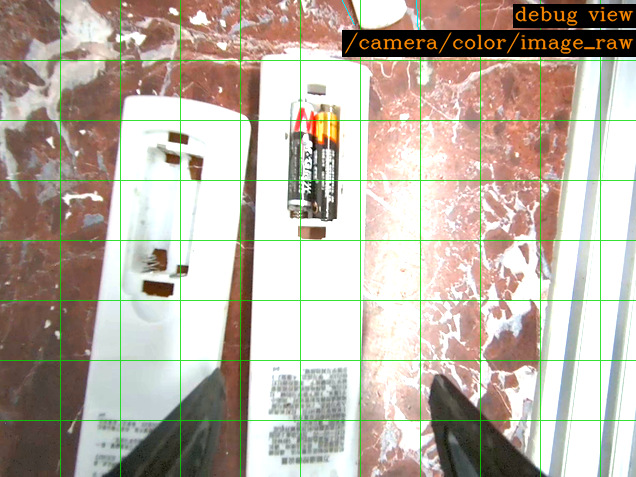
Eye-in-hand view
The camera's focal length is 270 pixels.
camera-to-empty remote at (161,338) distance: 11 centimeters.
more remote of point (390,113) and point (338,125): Point (390,113).
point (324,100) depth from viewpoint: 11 centimeters.
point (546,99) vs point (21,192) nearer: Point (21,192).
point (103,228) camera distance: 13 centimeters.
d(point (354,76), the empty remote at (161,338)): 13 centimeters.
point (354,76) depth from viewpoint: 11 centimeters.
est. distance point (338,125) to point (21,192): 14 centimeters.
